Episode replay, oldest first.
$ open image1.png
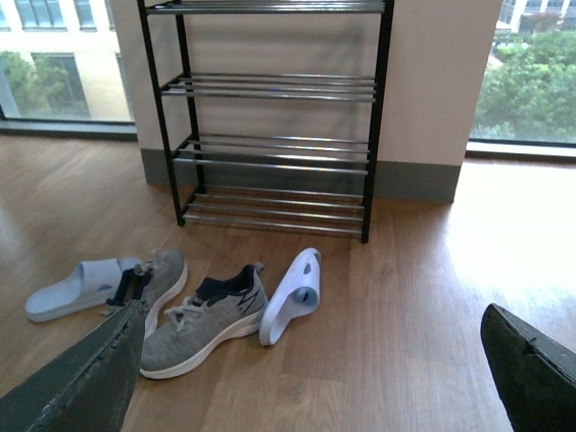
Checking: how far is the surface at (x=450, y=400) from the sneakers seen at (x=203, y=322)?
43.6 centimetres
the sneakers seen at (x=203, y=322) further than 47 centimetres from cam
yes
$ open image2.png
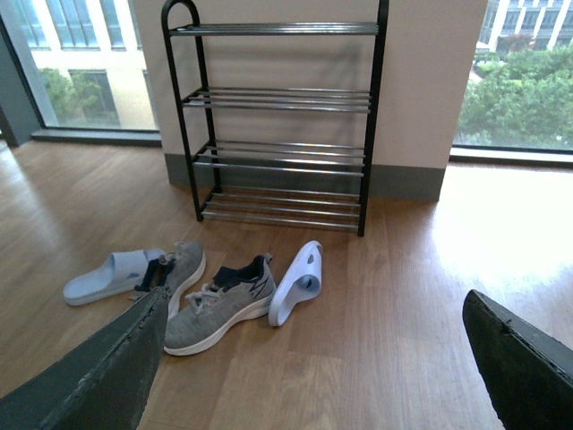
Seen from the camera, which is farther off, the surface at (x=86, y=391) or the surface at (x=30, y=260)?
the surface at (x=30, y=260)
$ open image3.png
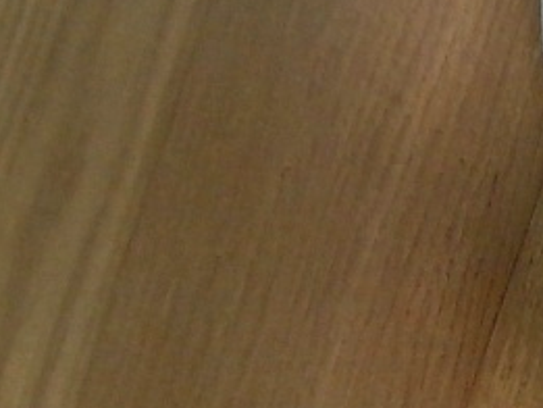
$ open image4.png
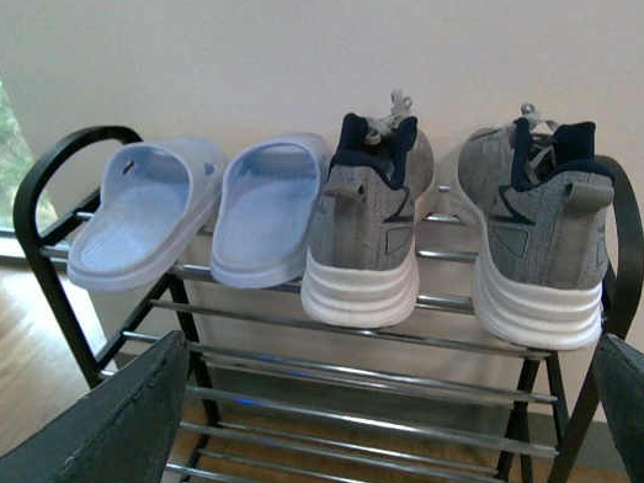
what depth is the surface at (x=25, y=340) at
107.0 centimetres
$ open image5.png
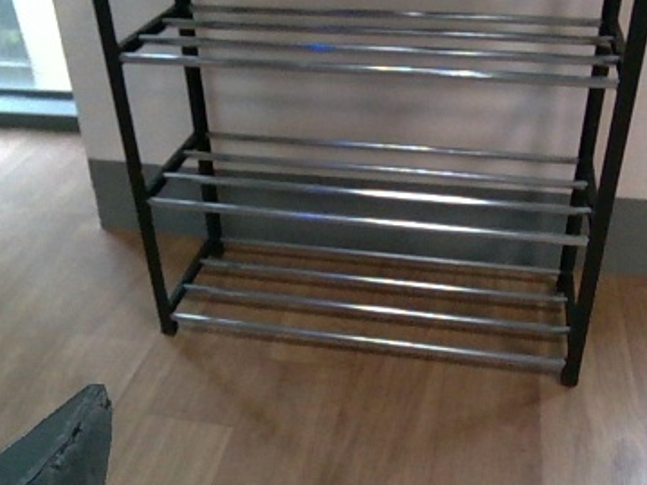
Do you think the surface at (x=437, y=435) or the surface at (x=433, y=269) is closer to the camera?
the surface at (x=437, y=435)
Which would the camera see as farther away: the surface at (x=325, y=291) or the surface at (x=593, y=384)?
the surface at (x=325, y=291)
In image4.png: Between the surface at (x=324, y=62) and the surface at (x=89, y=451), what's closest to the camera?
the surface at (x=89, y=451)
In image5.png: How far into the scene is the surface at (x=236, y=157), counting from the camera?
100.9 centimetres
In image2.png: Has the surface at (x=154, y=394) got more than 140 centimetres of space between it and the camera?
no
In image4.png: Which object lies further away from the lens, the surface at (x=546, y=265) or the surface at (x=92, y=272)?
the surface at (x=92, y=272)
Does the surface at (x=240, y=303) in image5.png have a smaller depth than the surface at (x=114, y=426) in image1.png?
no
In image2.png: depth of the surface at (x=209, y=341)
70.9 centimetres
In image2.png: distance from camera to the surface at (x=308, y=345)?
71.3 centimetres
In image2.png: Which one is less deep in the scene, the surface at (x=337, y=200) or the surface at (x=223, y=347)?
the surface at (x=223, y=347)
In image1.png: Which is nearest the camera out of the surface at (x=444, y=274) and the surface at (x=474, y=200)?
the surface at (x=444, y=274)
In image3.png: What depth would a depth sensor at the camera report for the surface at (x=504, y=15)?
20.2 centimetres
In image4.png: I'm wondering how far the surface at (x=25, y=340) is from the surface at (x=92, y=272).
82.4 centimetres
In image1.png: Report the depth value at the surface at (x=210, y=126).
114.7 centimetres
